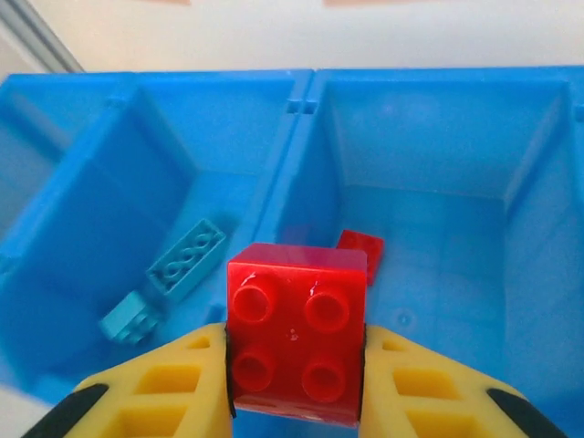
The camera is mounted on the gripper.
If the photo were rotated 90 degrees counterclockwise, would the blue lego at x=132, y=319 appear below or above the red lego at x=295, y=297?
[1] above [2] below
2
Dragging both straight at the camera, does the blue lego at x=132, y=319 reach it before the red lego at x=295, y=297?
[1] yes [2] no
2
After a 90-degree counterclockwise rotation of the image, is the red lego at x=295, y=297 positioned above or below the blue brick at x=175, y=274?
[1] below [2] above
2
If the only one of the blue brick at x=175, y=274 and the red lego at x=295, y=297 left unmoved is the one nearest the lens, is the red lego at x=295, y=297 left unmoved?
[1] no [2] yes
2
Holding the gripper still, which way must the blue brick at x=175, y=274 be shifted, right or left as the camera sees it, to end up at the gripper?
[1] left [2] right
2
